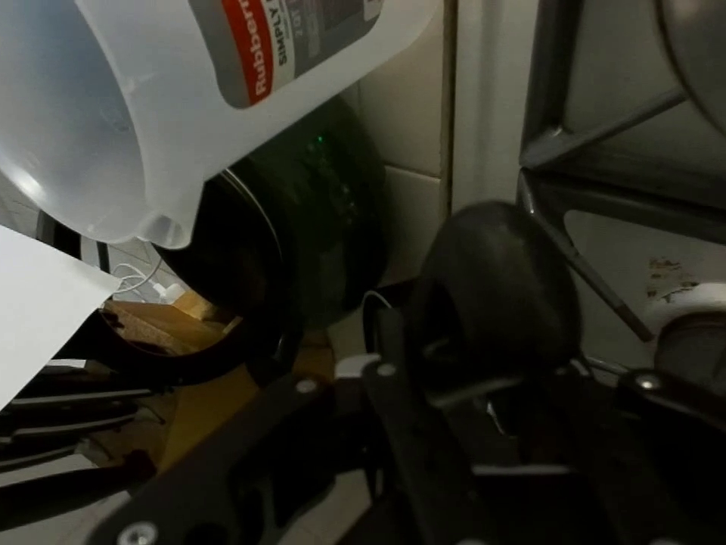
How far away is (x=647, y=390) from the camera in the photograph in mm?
120

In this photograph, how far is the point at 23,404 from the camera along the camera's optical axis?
0.348 meters

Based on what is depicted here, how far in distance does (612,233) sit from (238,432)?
0.304m

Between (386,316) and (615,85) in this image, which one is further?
(615,85)

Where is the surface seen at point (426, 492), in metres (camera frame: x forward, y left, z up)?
(0.081, -0.009, -0.032)

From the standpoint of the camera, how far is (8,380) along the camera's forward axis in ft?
0.816

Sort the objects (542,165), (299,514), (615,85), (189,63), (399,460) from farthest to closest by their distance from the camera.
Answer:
(542,165) → (615,85) → (189,63) → (299,514) → (399,460)

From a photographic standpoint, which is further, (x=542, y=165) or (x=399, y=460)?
(x=542, y=165)

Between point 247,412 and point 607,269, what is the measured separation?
0.317 meters

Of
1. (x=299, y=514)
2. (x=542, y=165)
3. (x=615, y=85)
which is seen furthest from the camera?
(x=542, y=165)

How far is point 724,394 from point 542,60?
9.21 inches

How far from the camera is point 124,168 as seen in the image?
236 mm

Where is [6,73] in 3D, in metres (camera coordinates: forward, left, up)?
(0.225, 0.148, 0.082)

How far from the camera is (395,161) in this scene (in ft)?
1.289

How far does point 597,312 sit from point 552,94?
0.159 m

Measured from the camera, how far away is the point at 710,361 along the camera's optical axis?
34.6cm

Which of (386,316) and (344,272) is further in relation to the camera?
(344,272)

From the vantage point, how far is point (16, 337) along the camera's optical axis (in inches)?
10.31

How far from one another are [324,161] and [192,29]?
19.7cm

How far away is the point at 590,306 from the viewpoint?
1.263ft

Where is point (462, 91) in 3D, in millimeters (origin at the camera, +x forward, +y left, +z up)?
(336, -60, 109)

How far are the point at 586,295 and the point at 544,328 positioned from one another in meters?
0.282

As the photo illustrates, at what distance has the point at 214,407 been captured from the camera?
449mm
